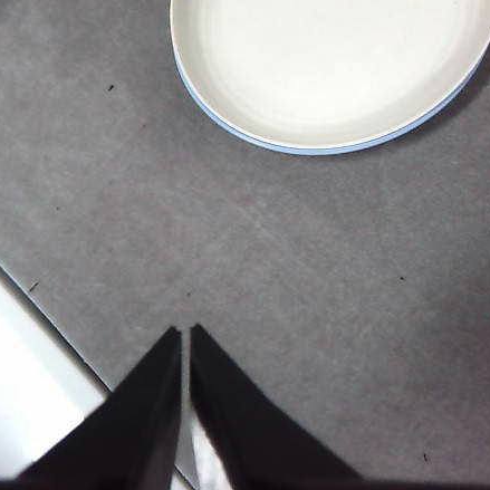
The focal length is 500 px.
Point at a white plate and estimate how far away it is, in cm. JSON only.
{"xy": [336, 39], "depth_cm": 33.5}
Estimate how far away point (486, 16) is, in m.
0.291
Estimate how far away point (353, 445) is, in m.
0.287
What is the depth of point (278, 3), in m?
0.351
